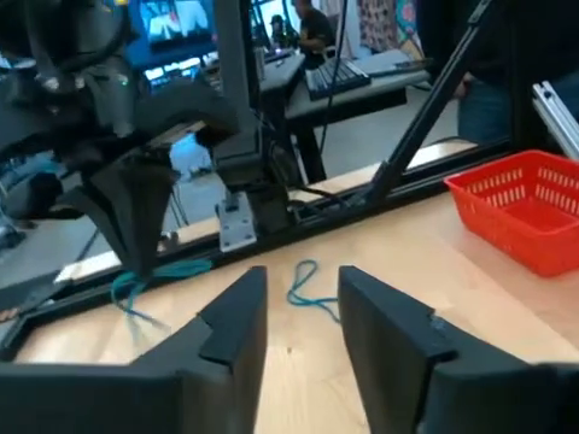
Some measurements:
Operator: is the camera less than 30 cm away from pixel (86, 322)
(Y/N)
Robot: N
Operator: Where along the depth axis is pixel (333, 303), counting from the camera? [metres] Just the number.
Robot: 0.399
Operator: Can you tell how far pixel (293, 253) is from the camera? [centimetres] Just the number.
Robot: 50.4
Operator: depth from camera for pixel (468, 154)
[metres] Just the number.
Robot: 0.580
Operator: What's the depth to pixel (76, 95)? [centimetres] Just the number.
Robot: 22.8
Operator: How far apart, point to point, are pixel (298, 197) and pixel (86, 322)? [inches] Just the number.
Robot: 14.6
